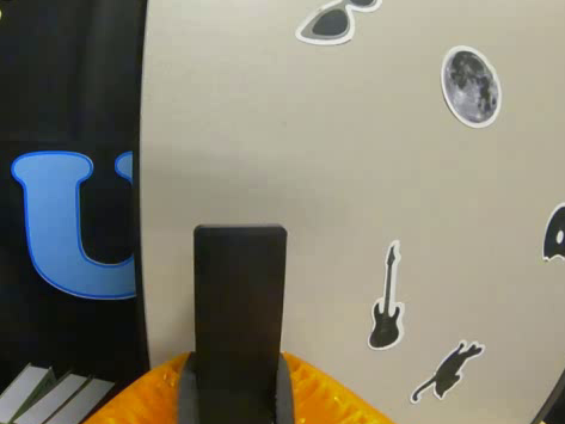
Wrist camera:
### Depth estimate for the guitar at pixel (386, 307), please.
193mm

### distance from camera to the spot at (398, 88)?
173mm

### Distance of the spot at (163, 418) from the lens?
99mm

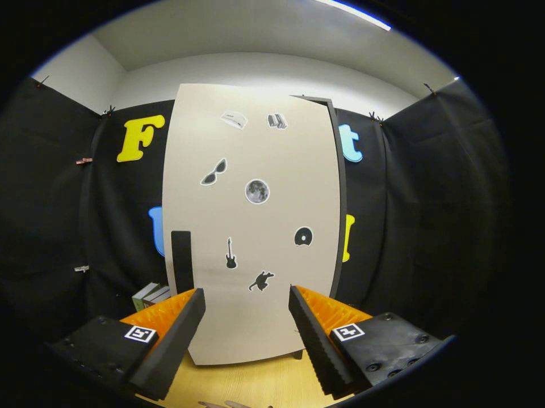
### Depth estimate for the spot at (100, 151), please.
628mm

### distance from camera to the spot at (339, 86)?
943mm

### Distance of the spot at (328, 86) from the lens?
934mm

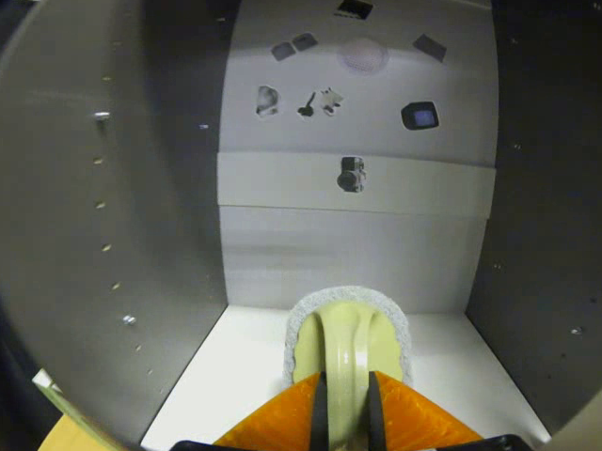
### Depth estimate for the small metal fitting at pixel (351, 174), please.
359mm

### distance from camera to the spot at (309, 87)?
339mm

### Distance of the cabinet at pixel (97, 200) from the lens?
171mm

